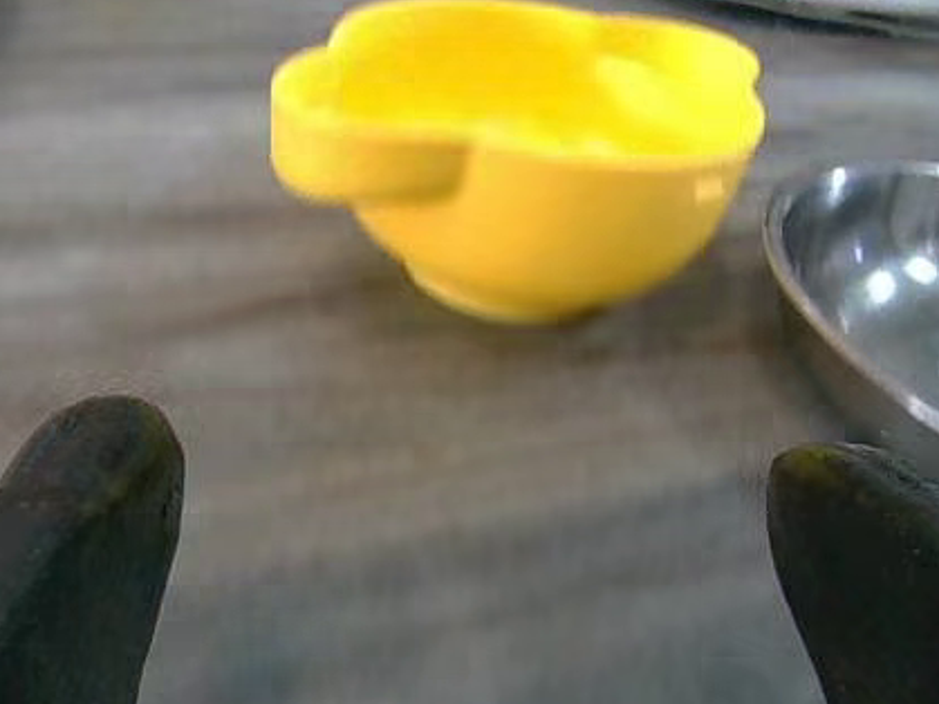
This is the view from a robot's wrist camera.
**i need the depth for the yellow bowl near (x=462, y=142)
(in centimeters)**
18.2 centimeters.

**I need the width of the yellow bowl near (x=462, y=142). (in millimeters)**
99 millimeters.

